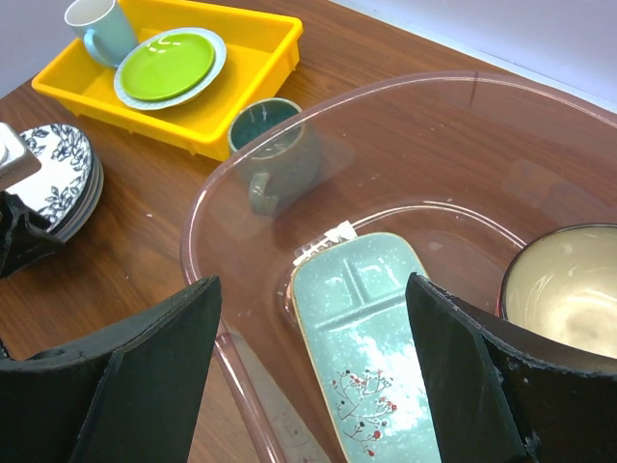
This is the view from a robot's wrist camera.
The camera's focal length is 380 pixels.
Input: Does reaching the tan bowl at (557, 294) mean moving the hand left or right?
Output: Right.
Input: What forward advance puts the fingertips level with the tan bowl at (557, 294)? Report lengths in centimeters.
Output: 6.8cm.
